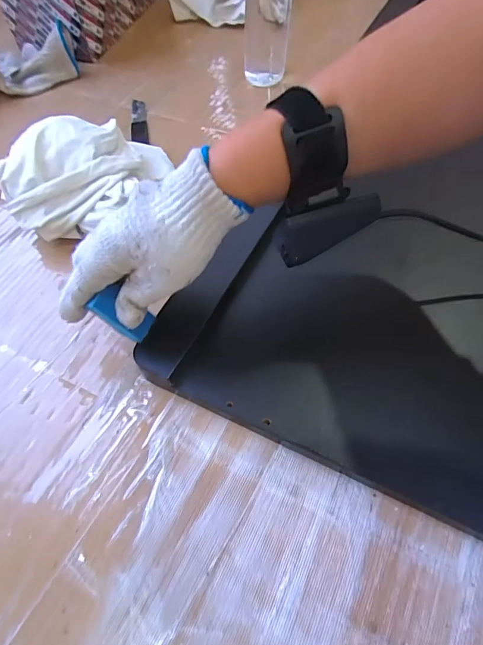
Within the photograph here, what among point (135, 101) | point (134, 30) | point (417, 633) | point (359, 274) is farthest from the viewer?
point (134, 30)

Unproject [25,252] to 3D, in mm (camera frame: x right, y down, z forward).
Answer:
(-228, -67, 420)

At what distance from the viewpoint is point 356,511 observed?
26.0 cm

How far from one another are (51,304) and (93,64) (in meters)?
0.469

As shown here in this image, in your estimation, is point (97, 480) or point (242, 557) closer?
point (242, 557)

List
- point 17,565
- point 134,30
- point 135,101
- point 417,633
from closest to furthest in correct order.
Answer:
point 417,633 < point 17,565 < point 135,101 < point 134,30

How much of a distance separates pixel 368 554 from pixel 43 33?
31.90 inches

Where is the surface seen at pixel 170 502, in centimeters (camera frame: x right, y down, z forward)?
(-5.2, 13.2, 26.6)

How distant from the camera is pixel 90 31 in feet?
2.096

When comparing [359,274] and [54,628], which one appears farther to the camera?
[359,274]

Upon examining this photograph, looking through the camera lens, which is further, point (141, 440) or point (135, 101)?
point (135, 101)

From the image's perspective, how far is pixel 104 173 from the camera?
0.404 m

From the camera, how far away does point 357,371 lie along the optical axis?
0.321m

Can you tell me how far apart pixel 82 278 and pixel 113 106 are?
0.410 metres

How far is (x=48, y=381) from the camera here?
32.8 centimetres

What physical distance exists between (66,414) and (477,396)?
32.6cm

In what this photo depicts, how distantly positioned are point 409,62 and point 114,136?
297 mm

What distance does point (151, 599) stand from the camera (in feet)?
0.758

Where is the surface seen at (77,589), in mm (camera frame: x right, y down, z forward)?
(-109, 178, 235)

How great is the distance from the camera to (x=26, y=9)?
630mm

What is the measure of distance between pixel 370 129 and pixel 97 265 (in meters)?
0.188

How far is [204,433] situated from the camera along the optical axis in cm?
29.9

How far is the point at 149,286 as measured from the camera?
0.871 feet
